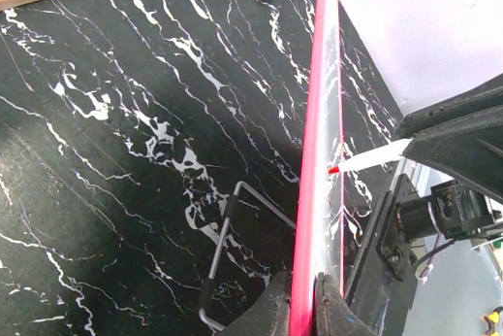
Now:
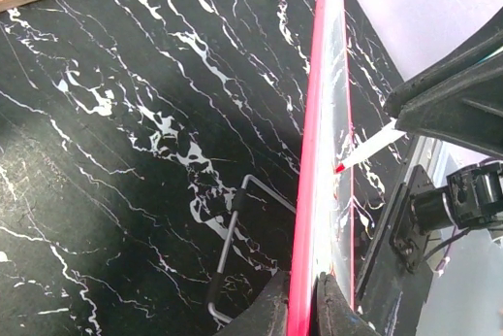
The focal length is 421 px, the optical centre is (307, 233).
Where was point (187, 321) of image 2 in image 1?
[182, 329]
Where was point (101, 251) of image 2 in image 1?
[97, 257]
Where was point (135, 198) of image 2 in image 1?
[131, 204]
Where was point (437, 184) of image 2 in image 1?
[421, 193]
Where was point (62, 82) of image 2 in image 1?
[59, 85]
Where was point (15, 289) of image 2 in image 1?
[11, 297]
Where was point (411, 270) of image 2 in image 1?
[398, 277]
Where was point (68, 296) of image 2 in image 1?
[64, 304]
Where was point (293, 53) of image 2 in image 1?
[284, 62]
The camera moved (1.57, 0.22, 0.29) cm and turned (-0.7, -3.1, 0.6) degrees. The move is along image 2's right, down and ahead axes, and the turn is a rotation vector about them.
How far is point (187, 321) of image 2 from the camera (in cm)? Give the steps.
Match in image 1: (182, 329)
Lens distortion: small
Corrected for the turn = (182, 329) rotated by (0.7, 3.1, -0.6) degrees = (208, 323)
Parallax in x = 208 - 187 = 21 px
Pixels from centre = 208 - 307 = -99 px
Depth = (focal length * move right - pixels from centre * move ahead) / parallax = (421 * 1.57 - (-99) * 0.29) / 21 = (660.97 - (-28.71)) / 21 = 689.68 / 21 = 32.8 cm
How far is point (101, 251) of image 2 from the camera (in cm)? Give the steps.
Match in image 1: (97, 257)
Lens distortion: small
Corrected for the turn = (97, 257) rotated by (0.7, 3.1, -0.6) degrees = (125, 253)
Parallax in x = 125 - 101 = 24 px
Pixels from centre = 125 - 307 = -182 px
Depth = (focal length * move right - pixels from centre * move ahead) / parallax = (421 * 1.57 - (-182) * 0.29) / 24 = (660.97 - (-52.78)) / 24 = 713.75 / 24 = 29.7 cm
